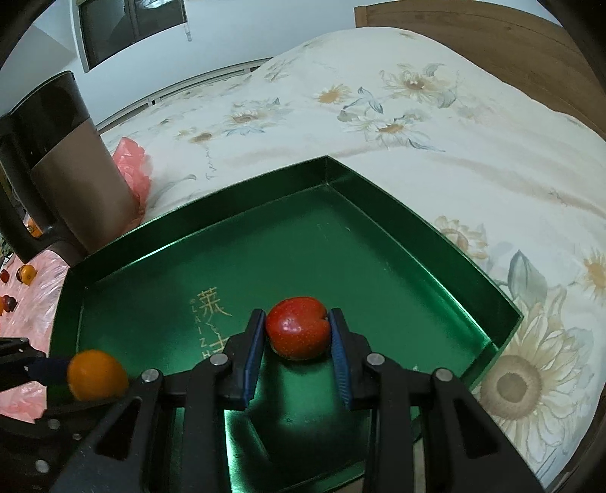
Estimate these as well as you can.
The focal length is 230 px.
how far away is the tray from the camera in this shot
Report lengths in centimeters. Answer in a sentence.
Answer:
The distance from the camera to the tray is 15.7 cm.
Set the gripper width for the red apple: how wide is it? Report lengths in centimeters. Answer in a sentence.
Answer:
The real width of the red apple is roughly 2.9 cm.
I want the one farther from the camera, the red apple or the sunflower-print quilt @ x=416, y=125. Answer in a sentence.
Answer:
Seen from the camera, of the red apple and the sunflower-print quilt the further one is the sunflower-print quilt.
